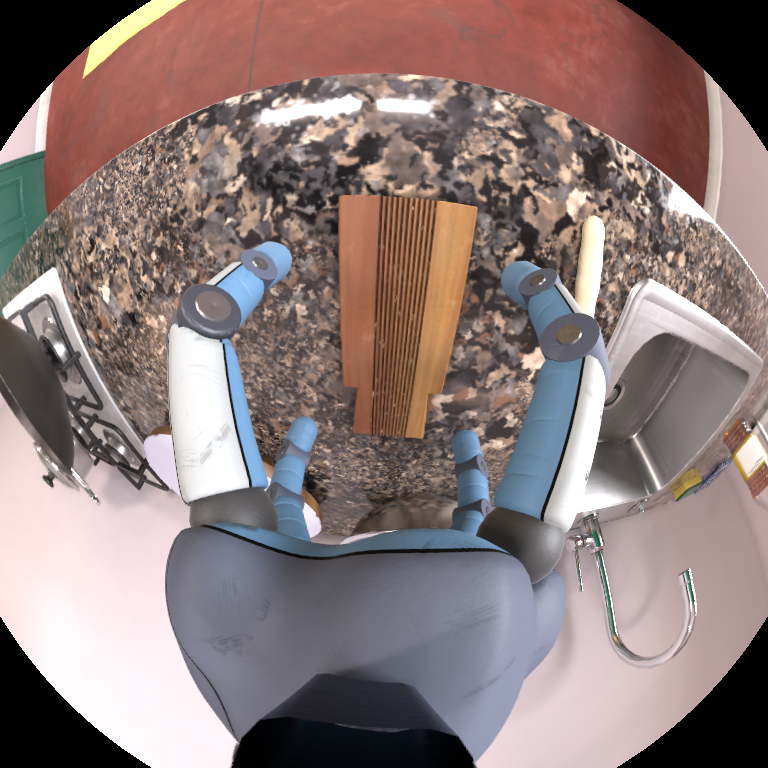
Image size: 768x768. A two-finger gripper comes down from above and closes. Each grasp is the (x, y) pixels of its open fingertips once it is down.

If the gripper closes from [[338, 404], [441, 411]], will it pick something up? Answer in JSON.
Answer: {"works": false, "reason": "off_balance"}

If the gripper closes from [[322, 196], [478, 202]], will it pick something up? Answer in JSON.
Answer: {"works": false, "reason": "off_balance"}

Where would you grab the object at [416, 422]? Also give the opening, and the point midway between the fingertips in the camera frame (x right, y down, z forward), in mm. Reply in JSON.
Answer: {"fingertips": [[332, 334], [459, 344]], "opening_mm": 90, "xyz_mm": [9, -32, 187]}

